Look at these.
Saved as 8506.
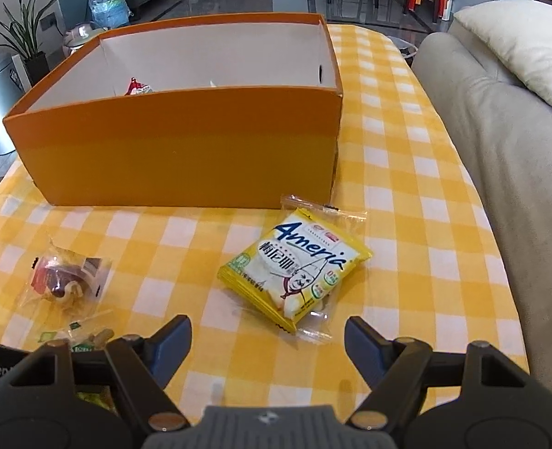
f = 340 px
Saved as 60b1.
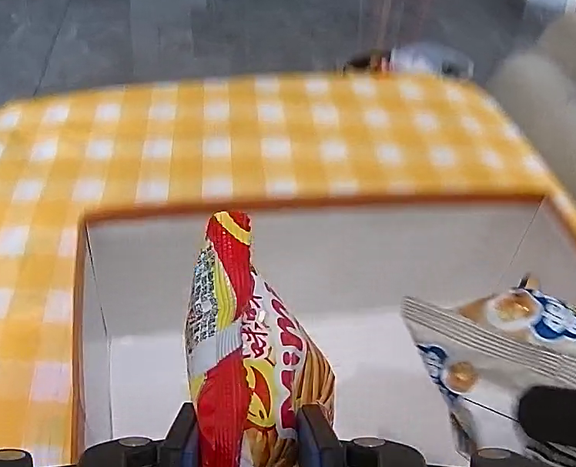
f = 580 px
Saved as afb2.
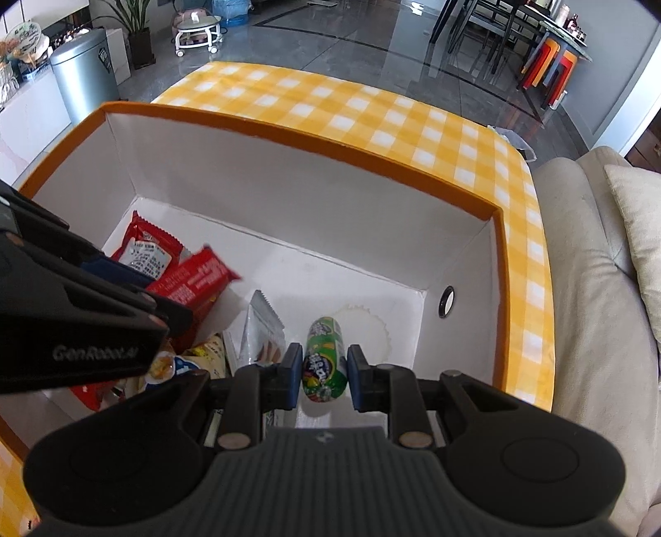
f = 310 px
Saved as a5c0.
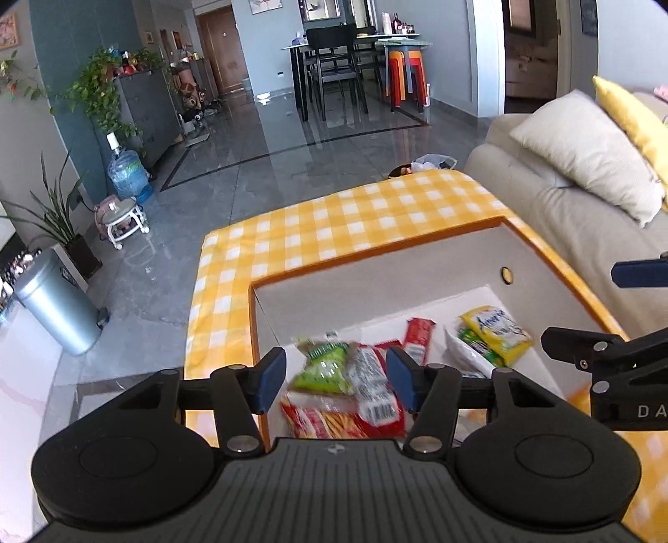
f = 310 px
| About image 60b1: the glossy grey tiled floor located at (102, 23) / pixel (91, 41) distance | 5.4 inches. |
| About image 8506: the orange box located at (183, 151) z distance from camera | 10.0 inches. |
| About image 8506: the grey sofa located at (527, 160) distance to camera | 15.8 inches. |
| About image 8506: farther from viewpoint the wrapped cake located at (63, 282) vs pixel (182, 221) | Pixel (182, 221). |
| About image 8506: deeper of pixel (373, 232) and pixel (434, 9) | Pixel (434, 9). |
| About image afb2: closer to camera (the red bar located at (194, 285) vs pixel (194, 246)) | The red bar located at (194, 285). |
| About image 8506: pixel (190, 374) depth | 8.0 inches. |
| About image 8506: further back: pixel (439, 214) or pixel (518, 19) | Pixel (518, 19). |
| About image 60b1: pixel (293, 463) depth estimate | 5.0 inches. |
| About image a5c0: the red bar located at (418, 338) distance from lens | 12.0 inches. |
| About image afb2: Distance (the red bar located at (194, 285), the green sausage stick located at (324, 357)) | 3.1 inches. |
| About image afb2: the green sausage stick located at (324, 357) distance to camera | 5.1 inches. |
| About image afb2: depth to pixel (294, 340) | 8.6 inches. |
